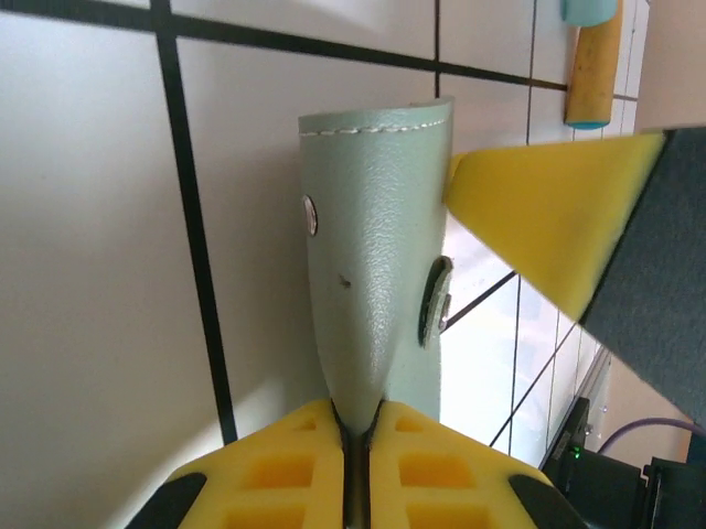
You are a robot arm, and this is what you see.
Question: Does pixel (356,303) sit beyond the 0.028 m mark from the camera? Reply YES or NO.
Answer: YES.

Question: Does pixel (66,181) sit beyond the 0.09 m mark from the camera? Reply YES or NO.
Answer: NO.

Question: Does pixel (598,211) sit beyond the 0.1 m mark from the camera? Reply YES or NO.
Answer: NO.

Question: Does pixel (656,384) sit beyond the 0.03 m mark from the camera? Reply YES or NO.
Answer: YES.

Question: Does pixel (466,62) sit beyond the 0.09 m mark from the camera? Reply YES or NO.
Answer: YES.

